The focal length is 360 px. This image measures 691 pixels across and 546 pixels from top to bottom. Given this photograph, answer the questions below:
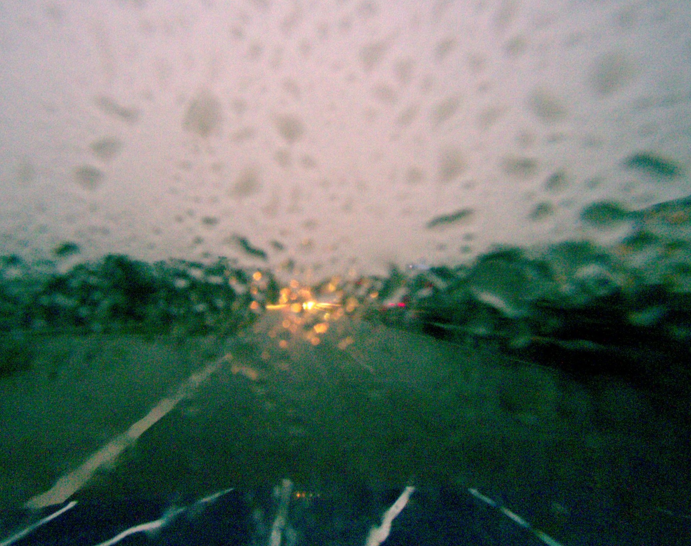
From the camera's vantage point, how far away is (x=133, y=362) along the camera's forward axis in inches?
419

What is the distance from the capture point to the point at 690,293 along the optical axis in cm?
3789

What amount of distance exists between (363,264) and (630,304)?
24.1 metres

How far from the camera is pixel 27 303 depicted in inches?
2503

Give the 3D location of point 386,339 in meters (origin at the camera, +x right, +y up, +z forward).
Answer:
(1.60, -2.81, 15.38)

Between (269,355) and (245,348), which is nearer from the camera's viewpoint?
(269,355)

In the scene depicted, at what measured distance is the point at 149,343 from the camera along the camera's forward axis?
16511 mm

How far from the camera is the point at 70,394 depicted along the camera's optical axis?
6601 mm

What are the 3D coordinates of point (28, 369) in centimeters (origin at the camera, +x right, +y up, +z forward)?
(-1056, -315, 1027)

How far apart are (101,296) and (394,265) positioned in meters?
83.1

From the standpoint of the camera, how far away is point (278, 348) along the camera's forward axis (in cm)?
1280

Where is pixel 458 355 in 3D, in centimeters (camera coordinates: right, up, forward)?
(323, -247, 1109)

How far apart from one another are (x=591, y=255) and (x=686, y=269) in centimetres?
1039

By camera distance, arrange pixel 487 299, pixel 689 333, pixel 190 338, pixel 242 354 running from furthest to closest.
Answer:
pixel 487 299 → pixel 190 338 → pixel 242 354 → pixel 689 333

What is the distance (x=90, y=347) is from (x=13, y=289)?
72.3m

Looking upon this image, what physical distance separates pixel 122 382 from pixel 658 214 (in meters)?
49.0

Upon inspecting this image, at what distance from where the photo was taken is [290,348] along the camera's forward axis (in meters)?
13.0

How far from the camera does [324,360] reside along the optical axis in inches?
397

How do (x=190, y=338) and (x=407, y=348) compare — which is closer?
(x=407, y=348)

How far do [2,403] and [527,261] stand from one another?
37292mm

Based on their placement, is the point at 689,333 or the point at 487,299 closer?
the point at 689,333

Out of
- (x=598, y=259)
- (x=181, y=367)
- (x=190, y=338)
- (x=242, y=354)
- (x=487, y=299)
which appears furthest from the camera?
(x=487, y=299)

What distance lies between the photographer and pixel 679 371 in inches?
296
